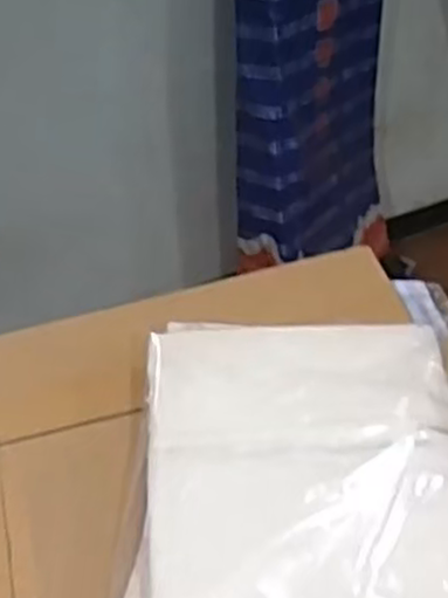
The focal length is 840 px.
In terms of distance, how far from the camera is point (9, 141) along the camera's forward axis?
1.789m

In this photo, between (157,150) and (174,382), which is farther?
(157,150)

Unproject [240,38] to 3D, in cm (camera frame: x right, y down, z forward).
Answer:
(3.1, -49.8, 158.0)

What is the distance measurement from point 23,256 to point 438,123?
1071 mm

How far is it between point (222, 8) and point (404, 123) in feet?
1.924

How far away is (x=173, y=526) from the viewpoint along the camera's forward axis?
2.004ft

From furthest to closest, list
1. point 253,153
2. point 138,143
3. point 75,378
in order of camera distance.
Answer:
point 138,143 > point 253,153 > point 75,378

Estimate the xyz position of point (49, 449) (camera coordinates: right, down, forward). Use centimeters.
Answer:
(-14.8, 12.8, 70.9)

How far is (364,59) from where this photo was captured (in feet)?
5.992

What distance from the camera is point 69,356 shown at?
75.0 centimetres

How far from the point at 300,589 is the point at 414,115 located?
1.697 metres

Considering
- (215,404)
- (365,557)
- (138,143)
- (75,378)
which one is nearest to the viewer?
(365,557)

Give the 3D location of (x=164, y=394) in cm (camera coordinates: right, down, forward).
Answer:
(-4.9, 7.7, 67.8)

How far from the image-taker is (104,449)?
2.278 feet

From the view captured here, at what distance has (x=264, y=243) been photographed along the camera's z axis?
1744 mm

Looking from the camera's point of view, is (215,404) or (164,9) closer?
(215,404)

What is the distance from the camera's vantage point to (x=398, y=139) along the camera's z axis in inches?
83.15

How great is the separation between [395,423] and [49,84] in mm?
1349

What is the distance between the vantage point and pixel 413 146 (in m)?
2.121

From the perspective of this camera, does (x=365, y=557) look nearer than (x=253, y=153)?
Yes

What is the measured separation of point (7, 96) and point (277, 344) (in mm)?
1244

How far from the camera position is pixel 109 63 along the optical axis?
1.777 m

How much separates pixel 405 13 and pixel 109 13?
72.5cm
